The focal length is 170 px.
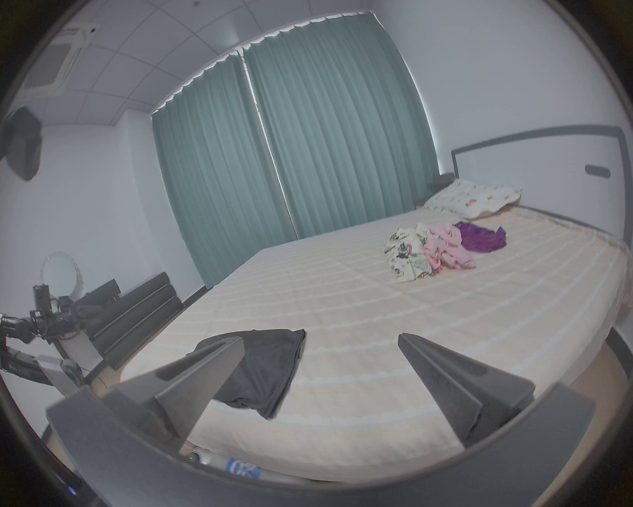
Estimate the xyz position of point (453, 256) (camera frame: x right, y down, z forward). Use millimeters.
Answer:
(427, 7, 440)

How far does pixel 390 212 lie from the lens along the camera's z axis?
1726 mm

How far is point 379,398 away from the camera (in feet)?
0.686

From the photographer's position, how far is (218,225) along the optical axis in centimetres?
199.4

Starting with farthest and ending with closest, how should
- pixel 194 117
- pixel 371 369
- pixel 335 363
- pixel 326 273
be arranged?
pixel 194 117 → pixel 326 273 → pixel 335 363 → pixel 371 369

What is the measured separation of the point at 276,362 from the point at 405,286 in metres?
0.400

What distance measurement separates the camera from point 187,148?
165.5 cm

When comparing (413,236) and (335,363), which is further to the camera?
(413,236)

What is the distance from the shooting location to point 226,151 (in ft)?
5.433

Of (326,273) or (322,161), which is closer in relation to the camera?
(326,273)

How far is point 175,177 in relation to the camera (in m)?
1.801

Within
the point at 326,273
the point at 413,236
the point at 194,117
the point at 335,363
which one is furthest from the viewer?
the point at 194,117

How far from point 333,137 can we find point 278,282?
1541 millimetres

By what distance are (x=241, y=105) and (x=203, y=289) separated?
8.197 feet

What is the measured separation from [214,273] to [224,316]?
2.005m

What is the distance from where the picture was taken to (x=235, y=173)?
174.5 centimetres

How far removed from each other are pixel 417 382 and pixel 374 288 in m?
0.314

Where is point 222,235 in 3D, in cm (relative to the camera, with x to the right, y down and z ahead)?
(-120.4, -23.9, 203.9)

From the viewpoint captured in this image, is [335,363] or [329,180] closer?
[335,363]

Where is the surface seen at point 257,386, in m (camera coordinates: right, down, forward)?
(-0.113, 0.257, 0.273)

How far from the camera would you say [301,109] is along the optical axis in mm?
1429

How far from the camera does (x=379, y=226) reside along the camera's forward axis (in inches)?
46.55

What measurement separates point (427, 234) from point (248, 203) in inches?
72.57
